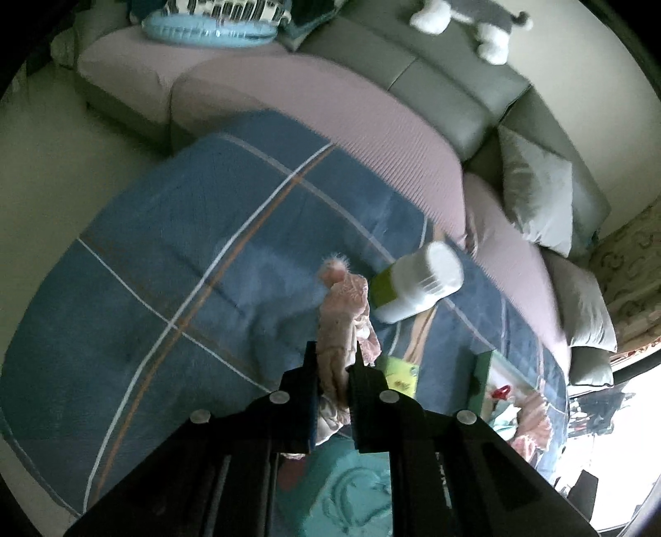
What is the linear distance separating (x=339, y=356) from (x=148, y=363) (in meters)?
0.157

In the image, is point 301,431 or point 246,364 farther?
point 246,364

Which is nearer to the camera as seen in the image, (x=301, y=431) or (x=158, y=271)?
(x=301, y=431)

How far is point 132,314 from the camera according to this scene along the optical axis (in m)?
0.158

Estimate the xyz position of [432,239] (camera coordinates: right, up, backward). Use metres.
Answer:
(0.164, 0.071, -0.374)

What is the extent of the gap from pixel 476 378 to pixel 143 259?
0.415 m

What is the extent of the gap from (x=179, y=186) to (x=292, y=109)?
300mm

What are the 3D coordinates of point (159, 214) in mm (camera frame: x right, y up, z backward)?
(-161, 67, -195)

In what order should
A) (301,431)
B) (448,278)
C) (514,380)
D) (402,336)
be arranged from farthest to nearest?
(514,380)
(402,336)
(448,278)
(301,431)

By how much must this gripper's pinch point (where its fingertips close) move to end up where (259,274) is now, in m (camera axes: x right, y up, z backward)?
(-0.063, 0.044, -0.094)

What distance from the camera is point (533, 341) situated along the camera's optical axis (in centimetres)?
44.2

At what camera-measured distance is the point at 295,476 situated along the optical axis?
127 millimetres

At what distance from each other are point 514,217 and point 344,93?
2.061 ft

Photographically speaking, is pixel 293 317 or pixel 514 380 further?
pixel 514 380

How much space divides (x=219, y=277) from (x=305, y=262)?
0.279 ft

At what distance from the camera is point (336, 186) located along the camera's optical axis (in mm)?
317

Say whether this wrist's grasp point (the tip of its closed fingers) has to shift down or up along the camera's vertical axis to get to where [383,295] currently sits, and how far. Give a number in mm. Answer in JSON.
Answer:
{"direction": "up", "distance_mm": 24}

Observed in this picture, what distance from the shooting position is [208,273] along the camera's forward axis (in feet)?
0.666

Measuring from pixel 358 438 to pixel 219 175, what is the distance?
0.894 feet

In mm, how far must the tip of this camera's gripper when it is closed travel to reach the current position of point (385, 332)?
152

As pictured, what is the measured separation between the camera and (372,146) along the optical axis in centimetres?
43.3

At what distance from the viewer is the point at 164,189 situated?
20.5cm

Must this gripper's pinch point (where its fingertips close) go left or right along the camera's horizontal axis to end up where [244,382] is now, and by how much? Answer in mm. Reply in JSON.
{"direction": "left", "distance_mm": 68}

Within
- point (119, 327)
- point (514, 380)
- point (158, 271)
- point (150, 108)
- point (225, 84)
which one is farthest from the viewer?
point (150, 108)

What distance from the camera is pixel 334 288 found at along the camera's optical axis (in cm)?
11.9

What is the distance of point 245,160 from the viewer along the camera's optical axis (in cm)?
26.4

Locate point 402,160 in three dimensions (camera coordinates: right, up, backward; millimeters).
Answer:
(149, 252, -459)
